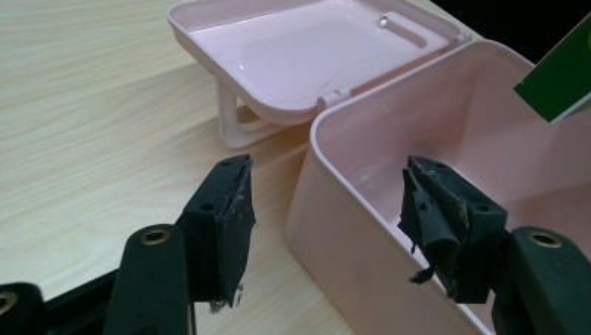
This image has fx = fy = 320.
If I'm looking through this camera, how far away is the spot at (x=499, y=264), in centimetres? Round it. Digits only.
7
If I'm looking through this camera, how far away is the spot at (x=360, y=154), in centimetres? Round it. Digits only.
27
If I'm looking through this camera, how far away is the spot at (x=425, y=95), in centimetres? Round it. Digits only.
26
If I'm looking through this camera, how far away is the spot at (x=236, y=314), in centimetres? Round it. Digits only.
23
